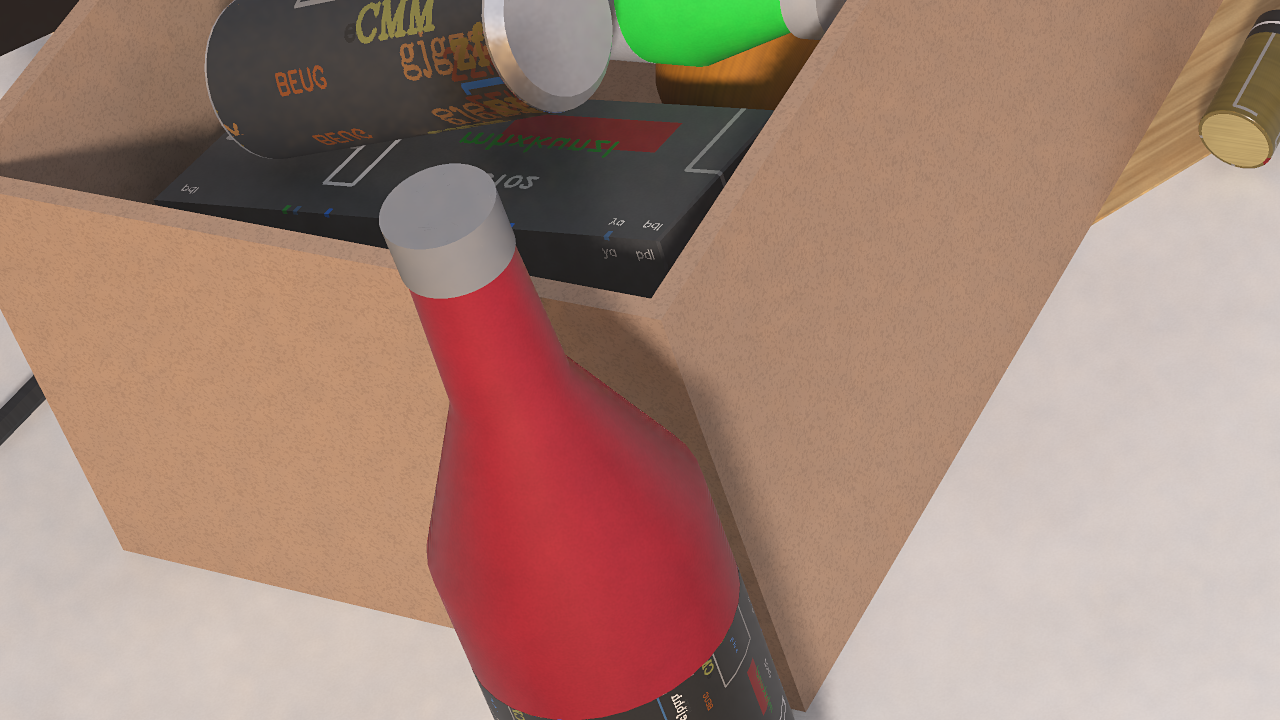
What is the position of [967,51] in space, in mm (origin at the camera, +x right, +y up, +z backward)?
(100, 94, -1372)

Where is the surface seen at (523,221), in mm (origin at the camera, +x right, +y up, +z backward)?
(-35, 41, -1339)

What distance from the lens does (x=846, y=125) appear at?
131.3cm

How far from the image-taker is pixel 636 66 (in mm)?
1584

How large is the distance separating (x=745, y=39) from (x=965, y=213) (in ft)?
0.291

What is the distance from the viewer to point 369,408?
1346 millimetres

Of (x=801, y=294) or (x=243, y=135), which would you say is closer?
(x=801, y=294)

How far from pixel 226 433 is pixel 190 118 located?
0.123 m

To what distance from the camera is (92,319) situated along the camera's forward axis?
1.385 meters

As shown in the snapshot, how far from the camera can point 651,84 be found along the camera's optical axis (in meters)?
1.575

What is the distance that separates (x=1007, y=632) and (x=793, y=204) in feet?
0.515

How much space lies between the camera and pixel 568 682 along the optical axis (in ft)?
3.807

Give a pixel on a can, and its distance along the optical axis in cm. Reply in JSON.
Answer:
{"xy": [396, 67], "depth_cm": 133.3}

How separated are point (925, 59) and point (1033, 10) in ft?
0.234

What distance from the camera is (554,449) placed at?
1.130 m

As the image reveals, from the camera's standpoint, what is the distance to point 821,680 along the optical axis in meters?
1.359

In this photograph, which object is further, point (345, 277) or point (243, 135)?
point (243, 135)

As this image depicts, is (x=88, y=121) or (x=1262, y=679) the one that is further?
(x=88, y=121)
